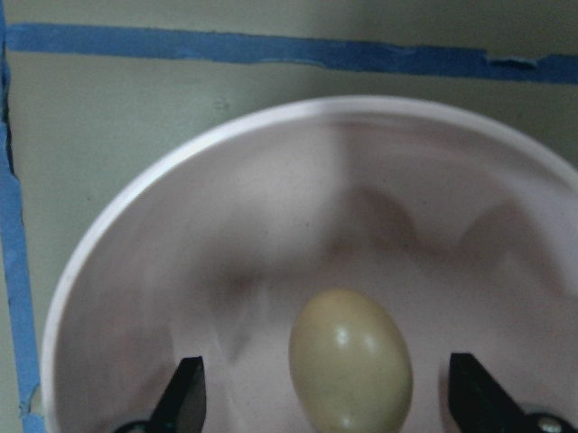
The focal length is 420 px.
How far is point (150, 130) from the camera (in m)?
0.154
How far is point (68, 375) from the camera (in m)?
0.106
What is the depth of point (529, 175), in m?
0.097
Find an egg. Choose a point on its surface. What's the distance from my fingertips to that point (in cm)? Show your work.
Where the fingertips would meet: at (323, 367), depth ≈ 16.0 cm
Egg: at (349, 365), depth ≈ 13.9 cm
Forward = object depth − fingertip depth = 13.9 − 16.0 = -2.1 cm
Right of the fingertips ≈ 0.7 cm
Down from the fingertips ≈ -0.9 cm
Total distance = √(forward² + right² + down²) = √((-2.1)² + 0.7² + (-0.9)²) = 2.4 cm
